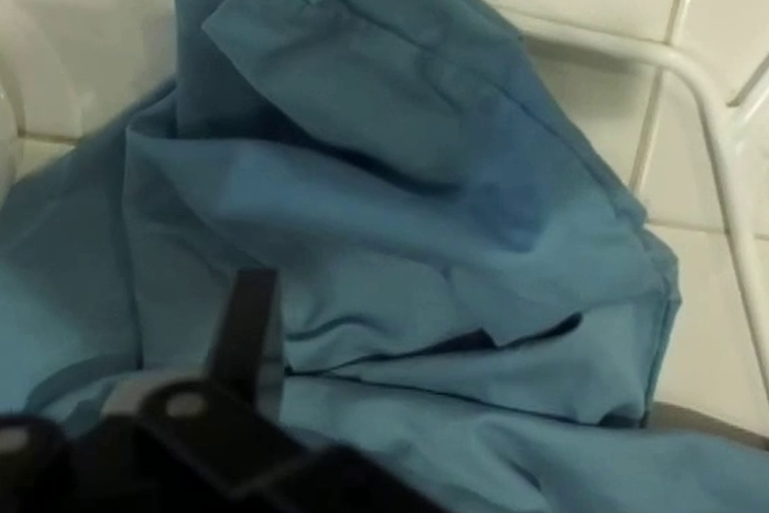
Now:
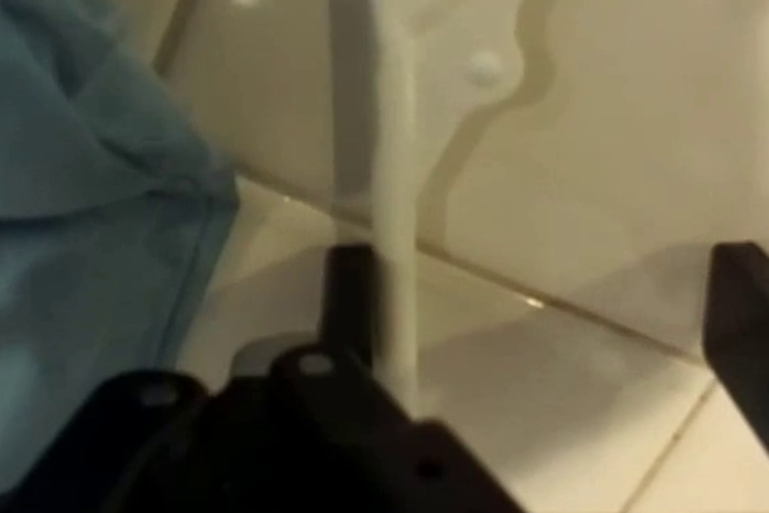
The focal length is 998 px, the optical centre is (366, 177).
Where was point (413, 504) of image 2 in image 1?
on the gripper
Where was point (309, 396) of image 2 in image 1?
on the gripper
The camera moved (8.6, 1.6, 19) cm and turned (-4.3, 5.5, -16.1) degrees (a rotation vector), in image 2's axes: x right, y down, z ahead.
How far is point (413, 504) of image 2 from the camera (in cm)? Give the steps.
In image 1: it moves with the camera, so can't triangulate
Depth by eye ≈ 9.0 cm
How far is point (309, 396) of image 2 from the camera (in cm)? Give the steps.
In image 1: it moves with the camera, so can't triangulate
Depth by eye ≈ 11.5 cm
